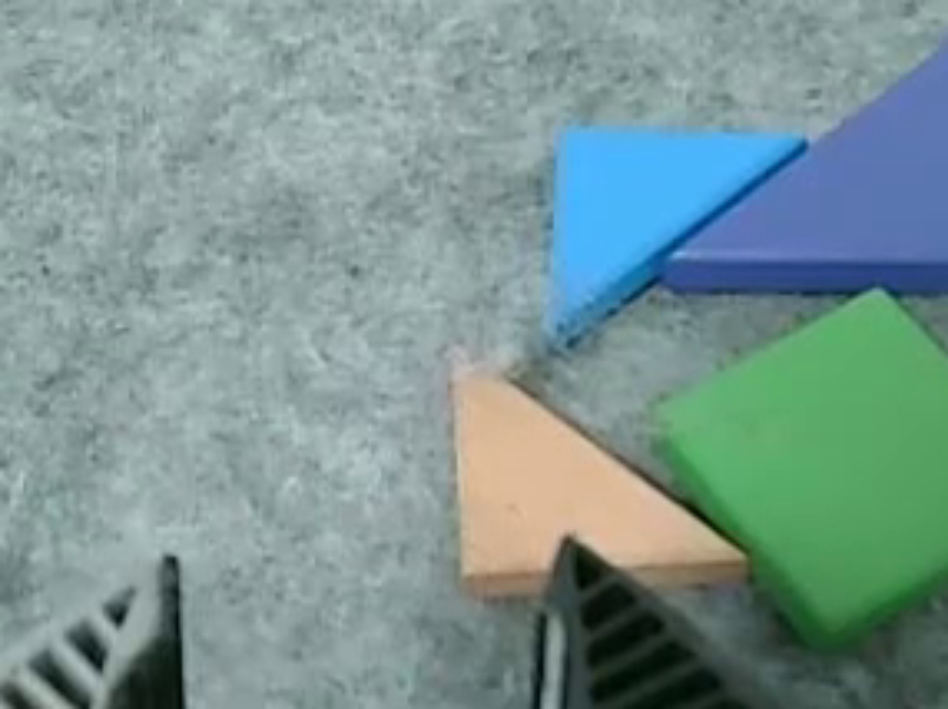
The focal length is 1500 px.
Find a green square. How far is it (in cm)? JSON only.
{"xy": [846, 452], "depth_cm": 17.1}
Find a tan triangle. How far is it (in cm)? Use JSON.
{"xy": [535, 478], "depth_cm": 17.9}
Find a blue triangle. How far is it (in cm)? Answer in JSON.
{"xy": [919, 197], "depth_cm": 19.3}
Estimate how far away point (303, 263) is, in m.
0.198
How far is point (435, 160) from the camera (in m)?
0.206
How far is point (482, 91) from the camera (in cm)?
21.2
